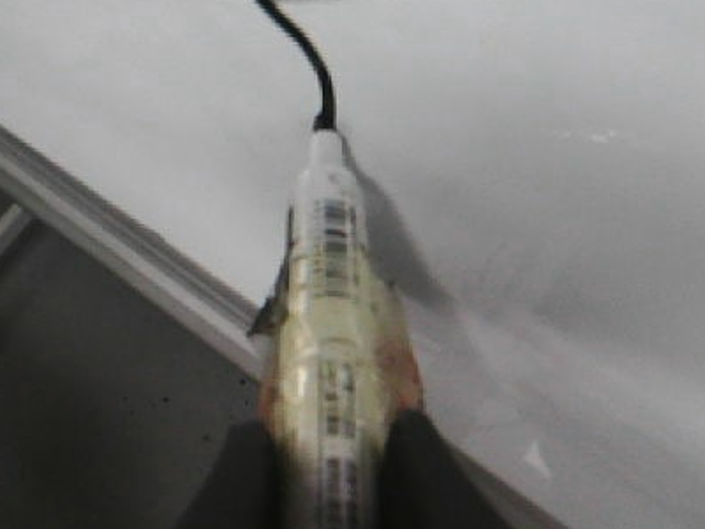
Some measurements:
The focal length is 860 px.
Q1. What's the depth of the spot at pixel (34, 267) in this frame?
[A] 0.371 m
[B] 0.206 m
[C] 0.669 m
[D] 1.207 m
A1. D

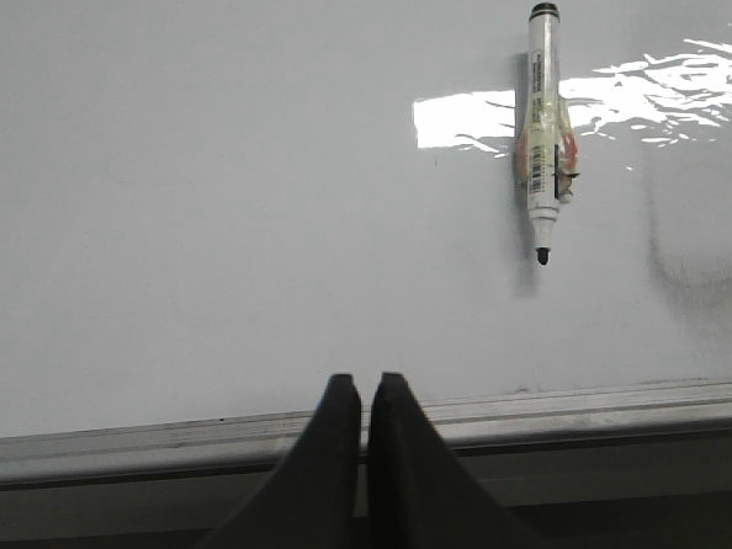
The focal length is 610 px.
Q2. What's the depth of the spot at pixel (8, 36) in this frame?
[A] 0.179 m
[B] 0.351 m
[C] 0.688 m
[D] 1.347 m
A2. B

